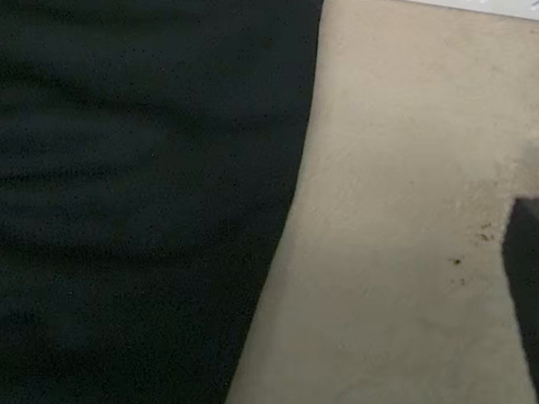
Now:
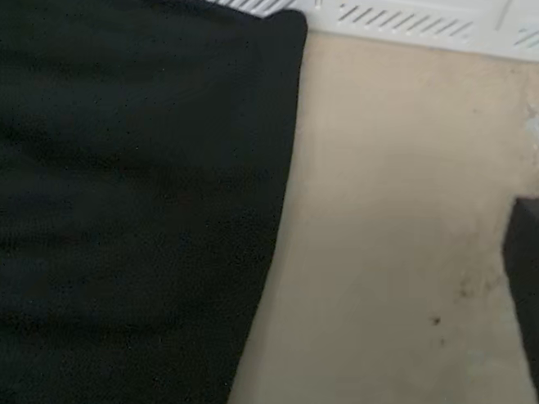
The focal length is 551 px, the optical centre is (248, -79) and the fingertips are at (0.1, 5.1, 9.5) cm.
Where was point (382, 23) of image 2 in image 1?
out of view
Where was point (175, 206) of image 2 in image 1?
[194, 148]
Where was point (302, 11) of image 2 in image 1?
out of view
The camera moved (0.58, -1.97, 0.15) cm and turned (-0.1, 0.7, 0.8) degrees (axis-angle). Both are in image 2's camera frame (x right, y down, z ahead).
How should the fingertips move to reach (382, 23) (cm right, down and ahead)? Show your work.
In image 1: out of view, so can't triangulate
Depth ≈ 26.1 cm
Right of the camera ≈ 6.3 cm
Down from the camera ≈ 4.5 cm
Offset = (right, down, depth) − fingertips = (6.3, 4.5, 26.1) − (0.1, 5.1, 9.5) = (6.2, -0.6, 16.6) cm
Between the fingers? no
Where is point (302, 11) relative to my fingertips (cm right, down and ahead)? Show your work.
In image 1: out of view, so can't triangulate
Depth ≈ 26.4 cm
Right of the camera ≈ 2.6 cm
Down from the camera ≈ 4.0 cm
Offset = (right, down, depth) − fingertips = (2.6, 4.0, 26.4) − (0.1, 5.1, 9.5) = (2.5, -1.1, 16.9) cm
Between the fingers? no
